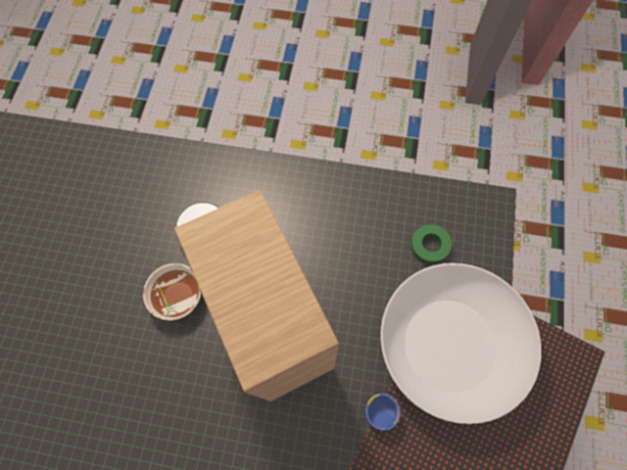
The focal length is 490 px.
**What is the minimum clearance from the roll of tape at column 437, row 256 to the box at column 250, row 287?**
7.7 in

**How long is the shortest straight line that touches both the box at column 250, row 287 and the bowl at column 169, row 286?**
0.9 in

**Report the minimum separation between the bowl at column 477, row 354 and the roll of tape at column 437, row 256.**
1.3 in

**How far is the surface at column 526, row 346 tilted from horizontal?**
61°

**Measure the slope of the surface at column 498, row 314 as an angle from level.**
43°

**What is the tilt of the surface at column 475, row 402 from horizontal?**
45°

